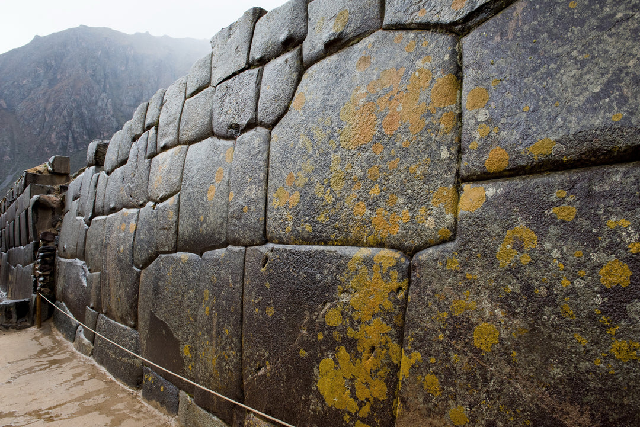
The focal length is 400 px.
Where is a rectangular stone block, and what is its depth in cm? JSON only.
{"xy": [370, 147], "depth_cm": 209.8}
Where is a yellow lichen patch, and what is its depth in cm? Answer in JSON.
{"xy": [511, 241], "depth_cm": 159.9}
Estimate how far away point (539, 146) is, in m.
1.560
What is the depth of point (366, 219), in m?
2.061
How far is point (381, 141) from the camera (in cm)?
205.6
